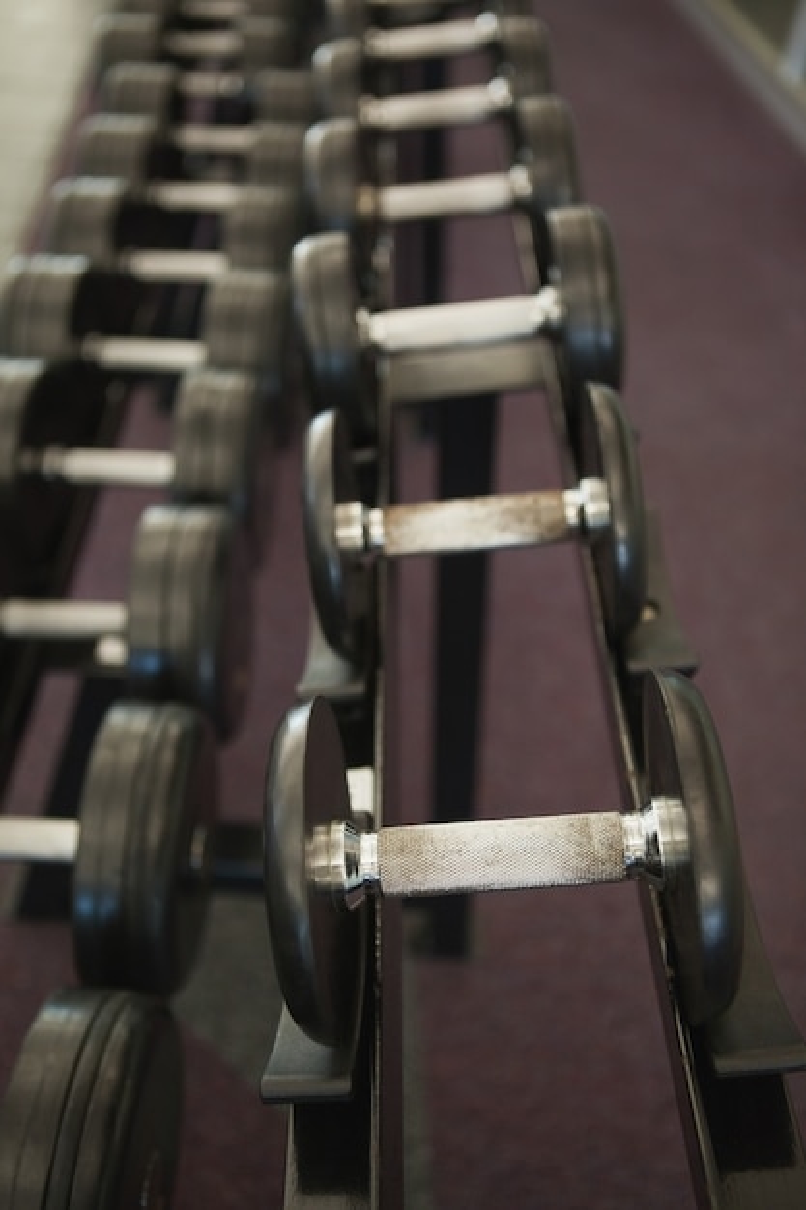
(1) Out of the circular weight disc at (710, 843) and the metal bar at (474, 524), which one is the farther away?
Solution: The metal bar
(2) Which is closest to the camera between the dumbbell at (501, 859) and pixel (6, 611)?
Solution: The dumbbell at (501, 859)
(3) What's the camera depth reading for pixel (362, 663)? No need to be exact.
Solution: 107 centimeters
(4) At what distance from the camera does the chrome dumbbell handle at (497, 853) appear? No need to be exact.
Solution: 86 centimeters
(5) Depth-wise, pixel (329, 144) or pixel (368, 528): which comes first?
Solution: Pixel (368, 528)
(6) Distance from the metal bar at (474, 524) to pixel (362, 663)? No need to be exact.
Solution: 11 centimeters
